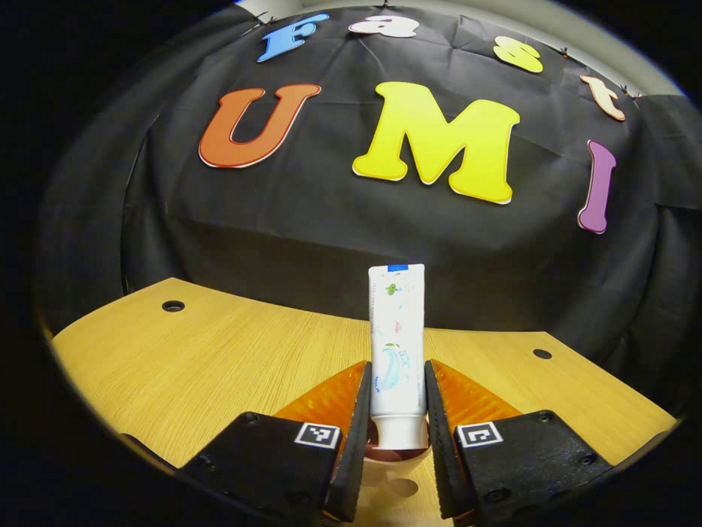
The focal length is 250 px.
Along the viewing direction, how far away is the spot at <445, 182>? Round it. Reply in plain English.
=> Approximately 17 in.
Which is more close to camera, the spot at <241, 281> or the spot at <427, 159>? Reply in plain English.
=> Going with the spot at <427, 159>.
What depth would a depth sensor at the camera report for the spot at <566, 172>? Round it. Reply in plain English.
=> Estimated at 15 in.
